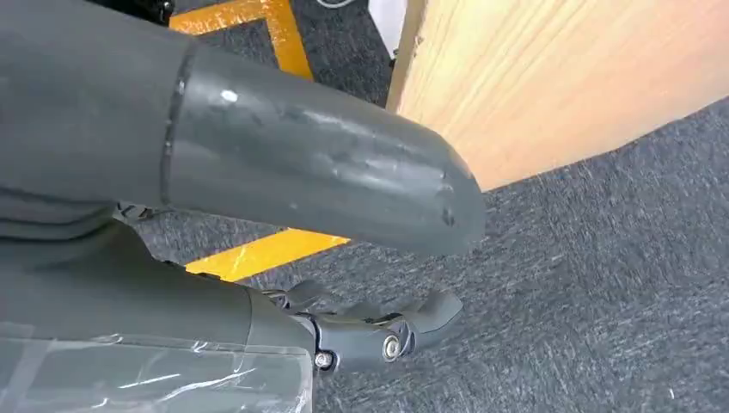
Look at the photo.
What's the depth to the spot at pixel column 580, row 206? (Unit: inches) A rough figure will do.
Roughly 28 inches.

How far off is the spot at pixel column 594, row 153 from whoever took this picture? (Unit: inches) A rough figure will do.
Approximately 28 inches.

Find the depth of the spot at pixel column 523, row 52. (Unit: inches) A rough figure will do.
Somewhere near 8 inches.

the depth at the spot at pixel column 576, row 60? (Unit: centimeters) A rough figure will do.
Maybe 23 centimeters.

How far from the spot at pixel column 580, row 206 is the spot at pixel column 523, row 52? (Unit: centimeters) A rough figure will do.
63 centimeters or so.

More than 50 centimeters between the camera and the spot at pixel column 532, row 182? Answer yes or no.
yes

